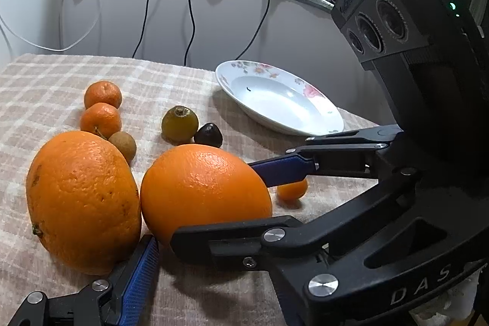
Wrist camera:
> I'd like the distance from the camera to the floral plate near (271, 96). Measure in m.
about 0.318 meters
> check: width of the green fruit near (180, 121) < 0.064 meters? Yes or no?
yes
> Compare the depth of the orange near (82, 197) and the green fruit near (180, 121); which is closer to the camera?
the orange
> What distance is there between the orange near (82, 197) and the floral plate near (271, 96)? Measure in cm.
about 30.1 centimeters
